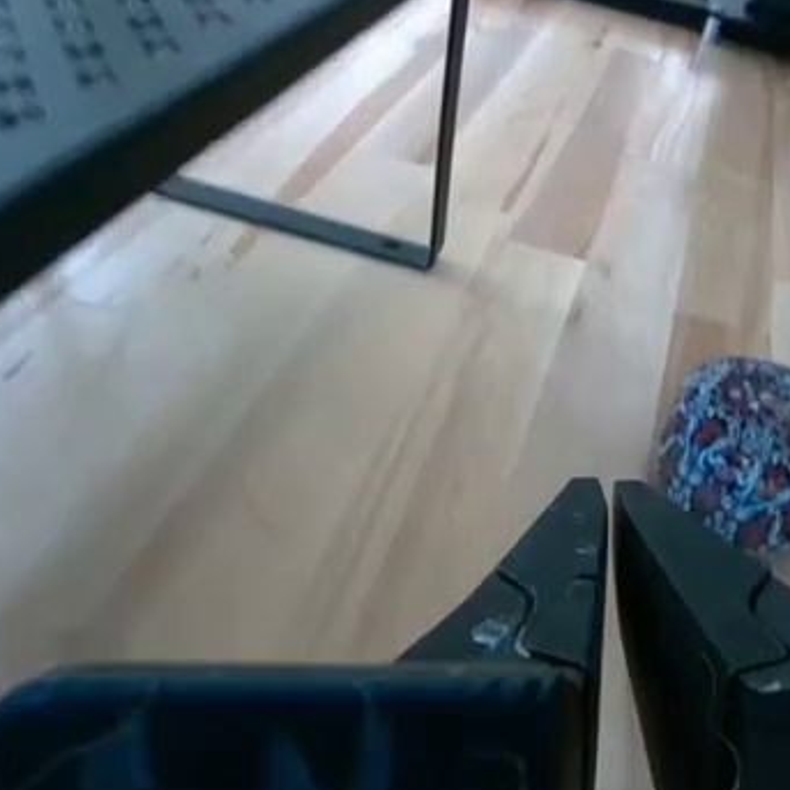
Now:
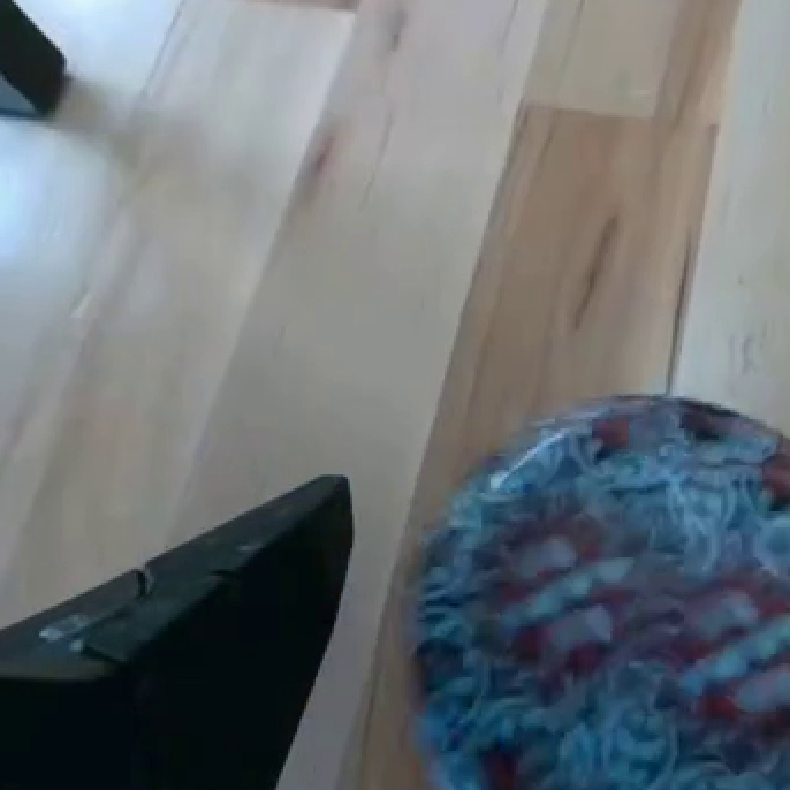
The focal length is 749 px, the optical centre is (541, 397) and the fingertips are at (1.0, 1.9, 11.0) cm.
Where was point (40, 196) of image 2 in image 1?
[426, 302]
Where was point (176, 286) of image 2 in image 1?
[507, 352]
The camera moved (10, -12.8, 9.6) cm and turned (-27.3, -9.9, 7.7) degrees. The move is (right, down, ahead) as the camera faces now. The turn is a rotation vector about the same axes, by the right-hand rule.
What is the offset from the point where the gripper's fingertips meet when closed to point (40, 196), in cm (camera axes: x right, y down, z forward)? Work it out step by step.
Same point in image 1: (426, 302)
Lens distortion: small
With the camera's turn undone = (426, 302) rotated by (27.3, 9.9, -7.7) degrees = (508, -101)
Parallax in x = 508 - 40 = 468 px
Pixels from centre = 508 - 541 = -33 px
Depth = (focal length * move right - pixels from centre * move ahead) / parallax = (749 * 10 - (-33) * 9.6) / 468 = (7490 - (-316.8)) / 468 = 7806.8 / 468 = 16.7 cm
Right of the camera = (x - centre x) * depth / focal length = (40 - 541) * 16.7 / 749 = -11.2 cm
Down from the camera = (y - centre y) * depth / focal length = (196 - 397) * 16.7 / 749 = -4.5 cm
From the fingertips = (right, down, depth) - fingertips = (-11.2, -4.5, 16.7) - (1.0, 1.9, 11.0) = (-12.2, -6.4, 5.7) cm
Would the fingertips close on that exact spot? no
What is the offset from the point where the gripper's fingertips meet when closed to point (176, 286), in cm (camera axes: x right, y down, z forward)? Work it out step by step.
Same point in image 1: (507, 352)
Lens distortion: small
With the camera's turn undone = (507, 352) rotated by (27.3, 9.9, -7.7) degrees = (610, -53)
Parallax in x = 610 - 176 = 434 px
Pixels from centre = 610 - 541 = 69 px
Depth = (focal length * move right - pixels from centre * move ahead) / parallax = (749 * 10 - 69 * 9.6) / 434 = (7490 - 662.4) / 434 = 6827.6 / 434 = 15.7 cm
Right of the camera = (x - centre x) * depth / focal length = (176 - 541) * 15.7 / 749 = -7.7 cm
Down from the camera = (y - centre y) * depth / focal length = (286 - 397) * 15.7 / 749 = -2.3 cm
From the fingertips = (right, down, depth) - fingertips = (-7.7, -2.3, 15.7) - (1.0, 1.9, 11.0) = (-8.7, -4.2, 4.7) cm
Would the fingertips close on that exact spot? no
